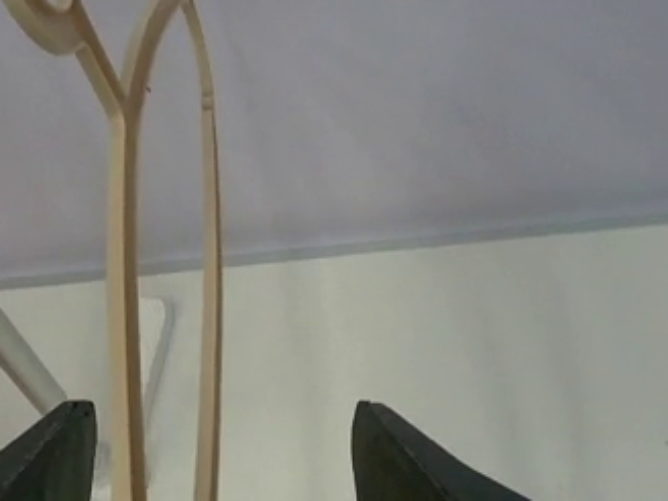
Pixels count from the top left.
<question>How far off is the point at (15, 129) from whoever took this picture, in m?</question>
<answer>About 0.712m.</answer>
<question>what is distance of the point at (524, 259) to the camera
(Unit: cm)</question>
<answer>About 73.8cm.</answer>
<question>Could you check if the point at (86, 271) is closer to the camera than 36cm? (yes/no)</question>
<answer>No.</answer>
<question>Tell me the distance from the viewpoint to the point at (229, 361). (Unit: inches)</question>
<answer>About 28.3in.</answer>
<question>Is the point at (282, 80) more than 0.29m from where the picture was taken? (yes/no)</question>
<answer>Yes.</answer>
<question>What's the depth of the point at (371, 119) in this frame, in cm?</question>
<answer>About 69.4cm.</answer>
